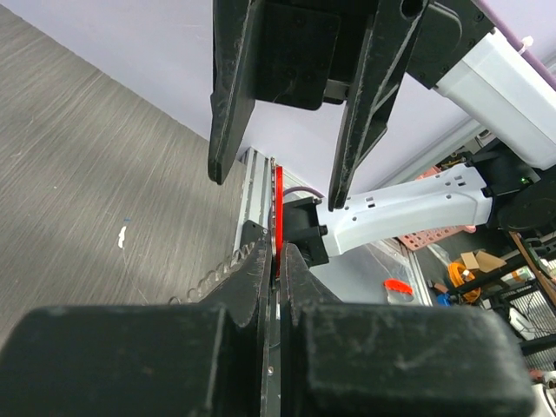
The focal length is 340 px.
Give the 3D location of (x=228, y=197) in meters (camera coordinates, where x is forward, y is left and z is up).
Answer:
(0.586, 0.084, 0.021)

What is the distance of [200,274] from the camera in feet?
1.488

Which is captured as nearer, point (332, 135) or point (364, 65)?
point (364, 65)

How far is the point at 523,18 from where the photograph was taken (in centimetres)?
53.8

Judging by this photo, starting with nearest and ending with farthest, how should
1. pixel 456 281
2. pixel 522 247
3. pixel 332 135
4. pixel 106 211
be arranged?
pixel 106 211 → pixel 332 135 → pixel 522 247 → pixel 456 281

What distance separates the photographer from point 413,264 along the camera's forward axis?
3.076 ft

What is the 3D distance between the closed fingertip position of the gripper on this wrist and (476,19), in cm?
21.0

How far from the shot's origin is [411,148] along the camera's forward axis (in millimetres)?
711

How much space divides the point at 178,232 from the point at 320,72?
0.351 meters

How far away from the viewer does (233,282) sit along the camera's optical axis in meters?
0.096

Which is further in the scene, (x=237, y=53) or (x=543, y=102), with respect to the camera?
(x=543, y=102)

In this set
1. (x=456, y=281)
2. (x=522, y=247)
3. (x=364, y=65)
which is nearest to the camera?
(x=364, y=65)

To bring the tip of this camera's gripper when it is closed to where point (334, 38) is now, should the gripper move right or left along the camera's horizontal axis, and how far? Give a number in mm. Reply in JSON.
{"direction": "right", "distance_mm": 29}

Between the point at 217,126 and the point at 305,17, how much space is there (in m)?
0.073

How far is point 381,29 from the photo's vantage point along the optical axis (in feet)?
0.424

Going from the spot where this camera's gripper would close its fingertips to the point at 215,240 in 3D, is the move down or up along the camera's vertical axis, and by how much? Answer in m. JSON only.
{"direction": "down", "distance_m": 0.028}

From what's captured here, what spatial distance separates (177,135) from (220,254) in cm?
23.3

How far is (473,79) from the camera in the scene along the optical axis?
0.264 metres

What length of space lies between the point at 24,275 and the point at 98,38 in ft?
1.441

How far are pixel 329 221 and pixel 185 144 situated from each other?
309mm

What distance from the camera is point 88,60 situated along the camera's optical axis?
557 millimetres

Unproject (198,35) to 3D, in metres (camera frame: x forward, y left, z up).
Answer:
(0.571, 0.134, 0.295)

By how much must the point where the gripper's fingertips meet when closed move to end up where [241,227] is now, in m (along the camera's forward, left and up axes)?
(0.413, 0.057, -0.012)

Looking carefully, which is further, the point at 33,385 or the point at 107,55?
the point at 107,55

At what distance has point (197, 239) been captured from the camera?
1.594ft

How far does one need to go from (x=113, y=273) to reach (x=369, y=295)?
50.1 cm

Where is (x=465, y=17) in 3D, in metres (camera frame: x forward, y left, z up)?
(0.223, -0.124, 0.127)
